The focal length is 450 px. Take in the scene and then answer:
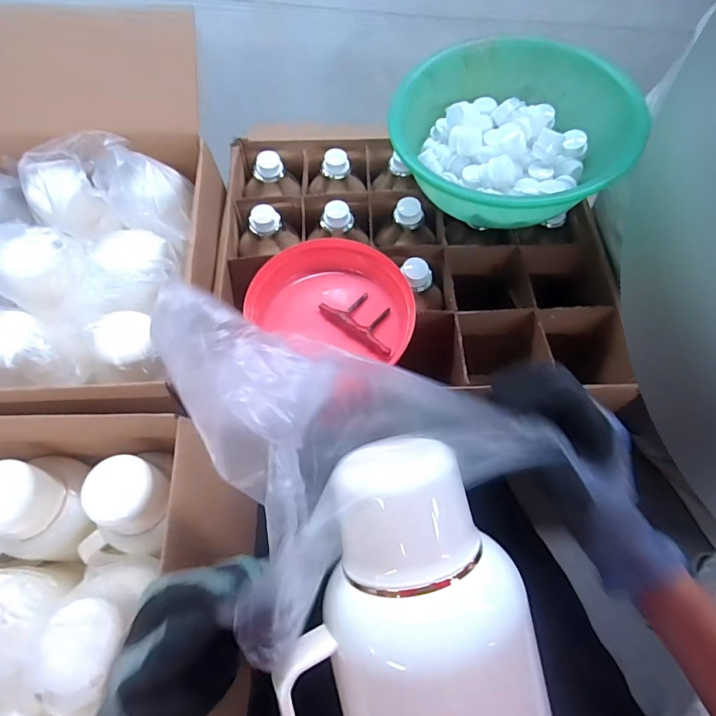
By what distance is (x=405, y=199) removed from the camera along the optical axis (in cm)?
71.9

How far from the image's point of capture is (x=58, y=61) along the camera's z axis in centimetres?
102.2

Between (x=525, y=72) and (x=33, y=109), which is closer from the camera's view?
(x=525, y=72)

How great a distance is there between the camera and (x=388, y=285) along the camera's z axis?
0.647 meters

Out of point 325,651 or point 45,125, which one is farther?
point 45,125

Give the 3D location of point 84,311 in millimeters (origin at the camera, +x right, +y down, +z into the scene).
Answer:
(-352, -60, 572)

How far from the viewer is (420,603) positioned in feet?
0.861

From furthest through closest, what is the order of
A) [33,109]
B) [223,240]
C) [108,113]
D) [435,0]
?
1. [435,0]
2. [108,113]
3. [33,109]
4. [223,240]

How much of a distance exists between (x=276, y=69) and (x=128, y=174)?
105.8 cm

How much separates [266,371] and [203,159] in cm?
56.0

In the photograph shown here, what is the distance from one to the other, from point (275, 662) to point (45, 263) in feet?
2.025

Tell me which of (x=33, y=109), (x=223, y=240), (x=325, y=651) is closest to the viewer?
(x=325, y=651)

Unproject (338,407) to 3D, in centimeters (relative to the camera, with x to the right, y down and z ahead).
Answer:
(-1.3, 3.3, 30.1)

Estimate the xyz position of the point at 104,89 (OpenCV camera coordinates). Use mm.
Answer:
(-626, -662, 1101)

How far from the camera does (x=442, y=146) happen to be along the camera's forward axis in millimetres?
731

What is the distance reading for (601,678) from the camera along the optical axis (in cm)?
36.1

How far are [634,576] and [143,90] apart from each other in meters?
1.401

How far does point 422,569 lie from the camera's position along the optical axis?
0.264 m

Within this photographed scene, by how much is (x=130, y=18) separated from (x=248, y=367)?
4.088 ft

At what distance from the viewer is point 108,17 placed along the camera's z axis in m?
1.045

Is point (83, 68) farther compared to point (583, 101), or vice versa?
point (83, 68)

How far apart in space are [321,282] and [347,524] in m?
0.445

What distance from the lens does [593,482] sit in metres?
0.282
